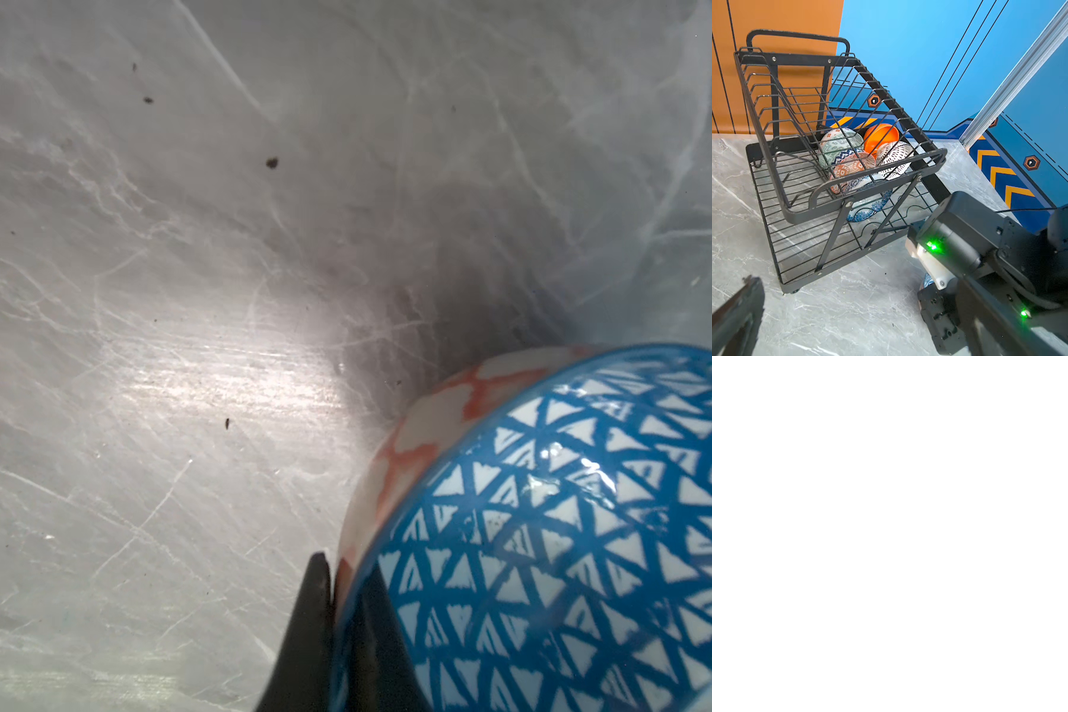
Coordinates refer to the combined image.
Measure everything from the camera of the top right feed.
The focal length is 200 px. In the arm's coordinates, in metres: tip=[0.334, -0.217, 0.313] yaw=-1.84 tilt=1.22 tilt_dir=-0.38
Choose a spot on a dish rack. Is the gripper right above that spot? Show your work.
Dish rack: pixel (800, 59)
Going straight down, the gripper lands at: (803, 345)
Offset right in the image ≈ -0.089 m
Offset up in the image ≈ 0.337 m
Image right, in the arm's axes = (cos(yaw), sin(yaw)) = (cos(-1.84), sin(-1.84)) = (-0.266, -0.964)
Image up, in the arm's axes = (-sin(yaw), cos(yaw)) = (0.964, -0.266)
Move = offset right · image right + offset up · image up = -0.089 · (-0.266, -0.964) + 0.337 · (0.964, -0.266) = (0.349, -0.004) m
Target = tip + move = (0.334, -0.217) + (0.349, -0.004) = (0.683, -0.221) m
Distance to move = √(0.349² + (-0.004)²) = 0.349 m
Lined up (within 0.02 m)? 0.349 ≥ 0.02, so no
